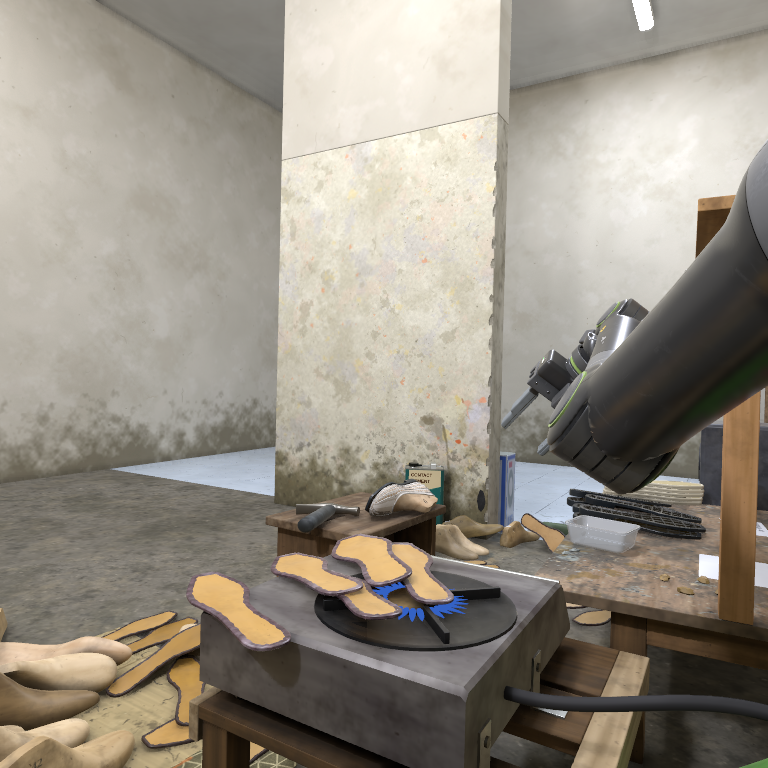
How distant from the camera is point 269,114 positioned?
4.419 m

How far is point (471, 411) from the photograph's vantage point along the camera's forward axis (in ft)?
6.848

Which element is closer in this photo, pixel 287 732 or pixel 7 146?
pixel 287 732

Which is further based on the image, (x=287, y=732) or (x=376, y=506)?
(x=376, y=506)

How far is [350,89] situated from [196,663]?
2.136m

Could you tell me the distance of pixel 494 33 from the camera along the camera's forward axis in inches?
80.54

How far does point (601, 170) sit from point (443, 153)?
6.861 feet

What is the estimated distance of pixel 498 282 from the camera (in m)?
2.090

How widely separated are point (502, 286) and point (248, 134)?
2.928 m

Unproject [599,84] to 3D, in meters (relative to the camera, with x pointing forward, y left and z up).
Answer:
(3.787, -1.399, 1.944)

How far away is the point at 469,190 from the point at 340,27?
94.9 cm

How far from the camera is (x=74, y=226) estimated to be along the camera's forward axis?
314.2cm

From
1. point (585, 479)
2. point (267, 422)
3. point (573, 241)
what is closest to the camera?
point (585, 479)

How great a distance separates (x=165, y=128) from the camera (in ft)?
11.886

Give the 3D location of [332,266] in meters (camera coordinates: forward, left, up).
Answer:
(2.402, 0.212, 0.484)

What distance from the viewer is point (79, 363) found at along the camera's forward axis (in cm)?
318.7

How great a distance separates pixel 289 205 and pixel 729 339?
2.395 m

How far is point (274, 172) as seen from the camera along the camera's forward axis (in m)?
4.484

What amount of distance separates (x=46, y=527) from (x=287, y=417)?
975 mm

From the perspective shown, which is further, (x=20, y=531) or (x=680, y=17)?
(x=680, y=17)

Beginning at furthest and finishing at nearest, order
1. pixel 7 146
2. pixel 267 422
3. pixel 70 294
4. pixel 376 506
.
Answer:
pixel 267 422 > pixel 70 294 > pixel 7 146 > pixel 376 506

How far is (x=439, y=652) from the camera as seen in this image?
587 mm

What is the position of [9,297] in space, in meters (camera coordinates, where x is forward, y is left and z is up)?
(2.870, 1.842, 0.426)
